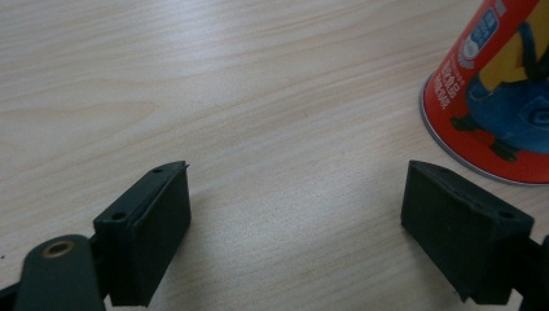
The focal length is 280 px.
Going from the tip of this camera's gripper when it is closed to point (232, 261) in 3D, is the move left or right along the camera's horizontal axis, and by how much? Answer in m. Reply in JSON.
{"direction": "left", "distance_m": 0.024}

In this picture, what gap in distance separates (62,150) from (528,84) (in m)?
0.169

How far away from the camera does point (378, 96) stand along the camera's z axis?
0.135m

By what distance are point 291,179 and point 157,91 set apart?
3.06 inches

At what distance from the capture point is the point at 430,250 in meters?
0.078

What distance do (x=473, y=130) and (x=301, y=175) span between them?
6.7 centimetres

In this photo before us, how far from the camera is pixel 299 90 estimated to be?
13.6cm

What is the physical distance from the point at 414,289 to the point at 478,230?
4.2 cm

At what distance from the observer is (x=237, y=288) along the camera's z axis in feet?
0.302

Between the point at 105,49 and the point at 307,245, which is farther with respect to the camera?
the point at 105,49

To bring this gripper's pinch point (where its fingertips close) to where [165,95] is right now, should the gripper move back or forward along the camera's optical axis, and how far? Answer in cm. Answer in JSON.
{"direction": "forward", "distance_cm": 1.9}

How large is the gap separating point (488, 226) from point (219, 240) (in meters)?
0.078

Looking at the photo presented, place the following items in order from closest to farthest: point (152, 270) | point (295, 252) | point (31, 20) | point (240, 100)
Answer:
1. point (152, 270)
2. point (295, 252)
3. point (240, 100)
4. point (31, 20)

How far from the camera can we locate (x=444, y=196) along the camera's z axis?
7.2 centimetres

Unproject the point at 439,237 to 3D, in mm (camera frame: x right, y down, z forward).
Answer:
(44, 22, 74)

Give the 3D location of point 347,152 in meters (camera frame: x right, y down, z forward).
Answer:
(0.031, -0.001, 0.119)

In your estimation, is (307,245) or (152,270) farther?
(307,245)

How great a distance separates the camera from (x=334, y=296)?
9.1cm

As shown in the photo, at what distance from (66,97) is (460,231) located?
0.162 metres

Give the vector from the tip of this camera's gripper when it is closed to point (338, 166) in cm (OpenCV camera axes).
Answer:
(1.7, -0.3, 0.2)

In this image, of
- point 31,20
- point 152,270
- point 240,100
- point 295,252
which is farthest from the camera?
point 31,20

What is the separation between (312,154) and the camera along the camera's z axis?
118 mm

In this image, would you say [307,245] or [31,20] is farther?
[31,20]

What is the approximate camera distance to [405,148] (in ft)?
0.396

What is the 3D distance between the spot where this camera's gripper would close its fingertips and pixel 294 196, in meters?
0.010

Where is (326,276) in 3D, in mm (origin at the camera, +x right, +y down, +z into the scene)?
(18, 41, 94)

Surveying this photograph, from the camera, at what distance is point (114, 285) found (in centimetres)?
6.1
